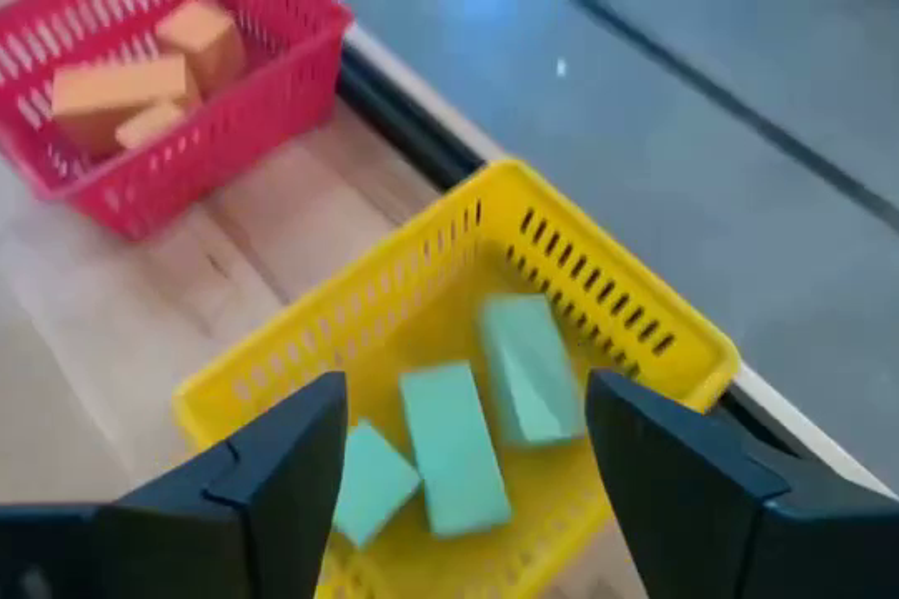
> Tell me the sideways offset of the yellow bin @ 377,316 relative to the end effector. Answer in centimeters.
2.9 to the left
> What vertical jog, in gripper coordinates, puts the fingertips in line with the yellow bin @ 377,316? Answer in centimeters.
2.8 down
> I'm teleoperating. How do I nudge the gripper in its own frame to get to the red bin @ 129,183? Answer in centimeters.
13.6 to the left / 2.2 up / 13.7 forward
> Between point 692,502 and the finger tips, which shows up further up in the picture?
the finger tips
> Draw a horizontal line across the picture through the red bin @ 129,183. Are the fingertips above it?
no
